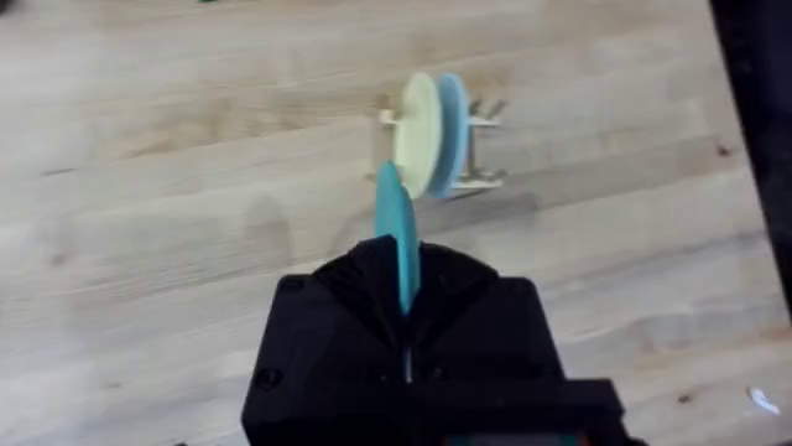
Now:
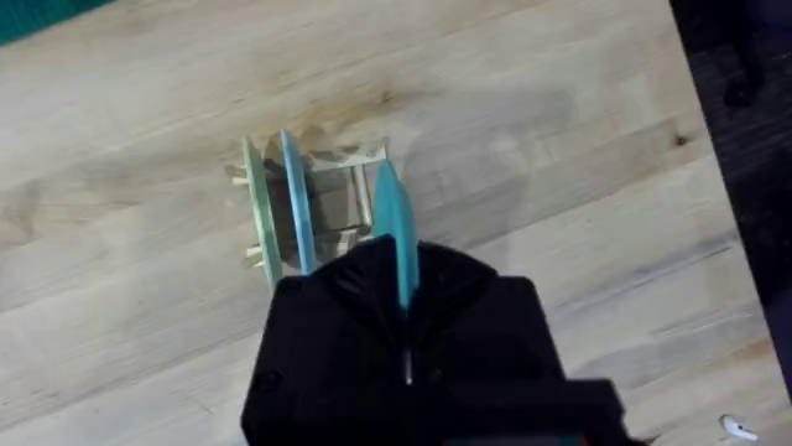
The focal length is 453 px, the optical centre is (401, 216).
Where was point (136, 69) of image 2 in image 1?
[319, 30]
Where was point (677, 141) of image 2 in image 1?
[721, 152]
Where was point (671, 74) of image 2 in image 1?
[717, 100]
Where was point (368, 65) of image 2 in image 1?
[490, 55]
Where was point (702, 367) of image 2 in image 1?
[733, 342]
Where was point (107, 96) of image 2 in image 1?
[294, 45]
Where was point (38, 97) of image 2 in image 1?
[245, 38]
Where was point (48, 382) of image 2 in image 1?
[204, 258]
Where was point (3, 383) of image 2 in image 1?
[168, 252]
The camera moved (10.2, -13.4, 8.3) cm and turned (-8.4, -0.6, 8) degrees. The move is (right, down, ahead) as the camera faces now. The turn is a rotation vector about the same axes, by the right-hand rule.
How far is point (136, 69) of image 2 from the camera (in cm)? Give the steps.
Match in image 1: (319, 30)
Lens distortion: small
Corrected for the turn = (319, 30) rotated by (8.4, 0.6, -8) degrees = (286, -38)
Shift in x = 286 − 136 = 150 px
Pixels from centre = 286 − 401 = -115 px
Depth = (focal length × move right − pixels from centre × move ahead) / shift = (453 × 10.2 − (-115) × 8.3) / 150 = (4620.6 − (-954.5)) / 150 = 5575.1 / 150 = 37.2 cm
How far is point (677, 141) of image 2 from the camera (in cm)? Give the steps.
Match in image 1: (721, 152)
Lens distortion: small
Corrected for the turn = (721, 152) rotated by (8.4, 0.6, -8) degrees = (724, 35)
Shift in y = 35 − 141 = -106 px
Pixels from centre = 35 − 216 = -181 px
Depth = (focal length × move down − pixels from centre × move ahead) / shift = (453 × (-13.4) − (-181) × 8.3) / (-106) = (-6070.2 − (-1502.3)) / (-106) = -4567.9 / (-106) = 43.1 cm
